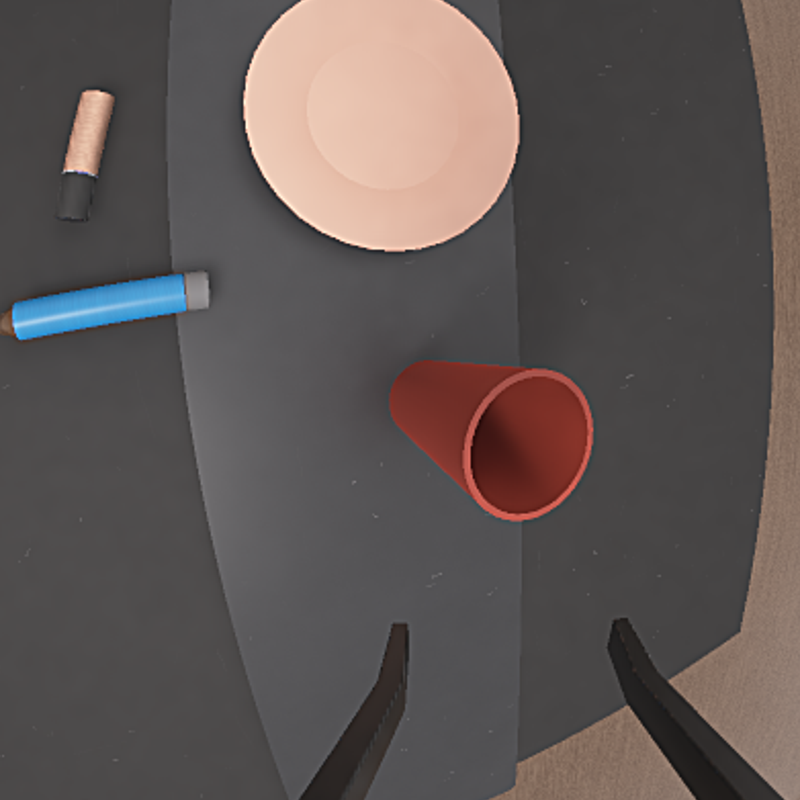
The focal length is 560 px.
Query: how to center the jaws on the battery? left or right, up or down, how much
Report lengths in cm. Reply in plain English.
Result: The offset is 18.9 cm left and 14.7 cm up.
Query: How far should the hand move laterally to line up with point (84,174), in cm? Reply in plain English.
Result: My estimate is 18.9 cm left.
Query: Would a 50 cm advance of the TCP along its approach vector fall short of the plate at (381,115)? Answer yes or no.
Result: No
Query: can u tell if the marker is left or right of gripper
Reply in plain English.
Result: My answer: left.
